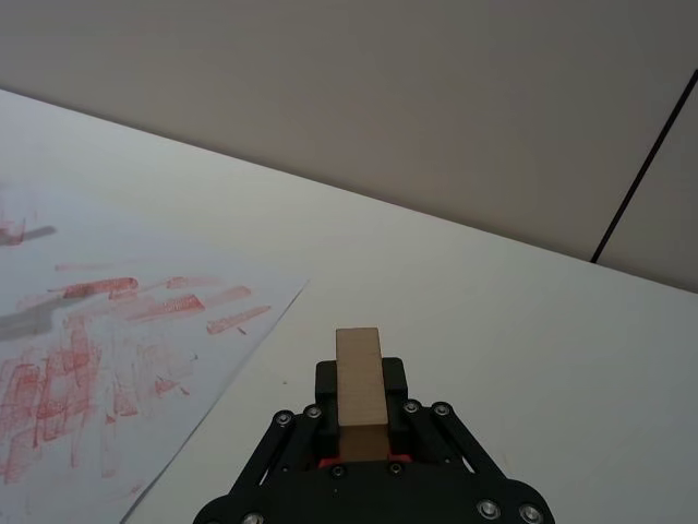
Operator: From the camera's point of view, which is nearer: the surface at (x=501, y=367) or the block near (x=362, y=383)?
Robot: block near (x=362, y=383)
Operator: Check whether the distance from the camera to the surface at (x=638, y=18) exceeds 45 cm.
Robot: No.
